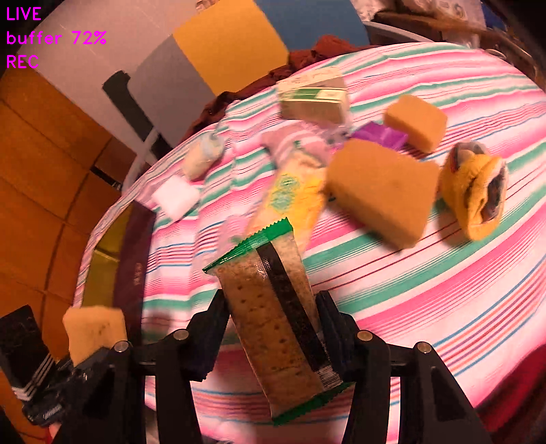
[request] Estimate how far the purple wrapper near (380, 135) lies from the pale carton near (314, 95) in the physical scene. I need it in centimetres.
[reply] I get 8.0 cm.
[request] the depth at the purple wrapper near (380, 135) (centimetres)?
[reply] That's 15.8 cm.
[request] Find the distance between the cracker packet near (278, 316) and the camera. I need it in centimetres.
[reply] Its depth is about 9.9 cm.
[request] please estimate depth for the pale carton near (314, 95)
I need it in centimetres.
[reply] It's roughly 17.8 cm from the lens.
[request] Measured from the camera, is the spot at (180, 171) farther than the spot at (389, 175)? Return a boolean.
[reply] True
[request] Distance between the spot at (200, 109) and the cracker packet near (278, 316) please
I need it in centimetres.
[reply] ~101.7 cm
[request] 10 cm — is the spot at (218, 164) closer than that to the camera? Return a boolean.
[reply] False
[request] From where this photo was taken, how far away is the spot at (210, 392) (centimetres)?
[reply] Somewhere near 15.3 cm.
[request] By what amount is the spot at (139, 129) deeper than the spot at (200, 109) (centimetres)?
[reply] by 13.1 cm
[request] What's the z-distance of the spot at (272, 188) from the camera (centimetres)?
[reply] 16.2 cm.
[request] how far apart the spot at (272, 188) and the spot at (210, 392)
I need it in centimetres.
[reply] Approximately 19.4 cm.
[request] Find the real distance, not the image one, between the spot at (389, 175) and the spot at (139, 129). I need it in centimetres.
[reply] 133.1 cm
